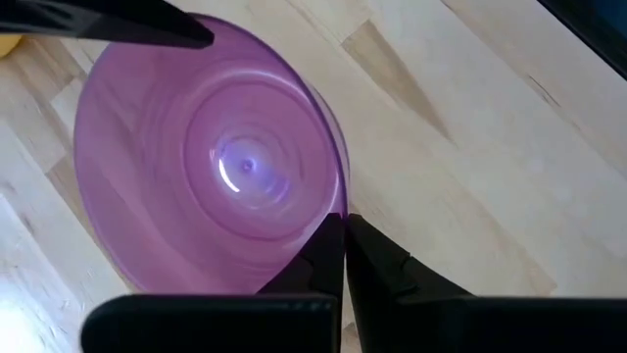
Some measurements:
**What is the distance between the spot at column 447, row 38 and the spot at column 371, row 217, measured point to point?
[A] 15.5 centimetres
[B] 3.4 centimetres
[C] 7.2 centimetres
[D] 1.6 centimetres**
A

**What's the camera's distance to the spot at column 278, row 27?
[A] 6.5 centimetres
[B] 10.4 centimetres
[C] 16.8 centimetres
[D] 27.0 centimetres**
D

**Which is the more faraway one, the spot at column 371, row 217 or the spot at column 189, row 127?
[A] the spot at column 189, row 127
[B] the spot at column 371, row 217**
B

**Which is nearer to us in this shot, the spot at column 56, row 257 or the spot at column 473, row 213?
[A] the spot at column 473, row 213
[B] the spot at column 56, row 257**
A

**What is the direct line distance between the spot at column 73, row 258 and the spot at column 189, row 127?
[A] 22.2 centimetres
[B] 12.6 centimetres**
A

**dist the spot at column 473, row 213 to the spot at column 278, row 27?
[A] 21.9 centimetres
[B] 11.7 centimetres**
A

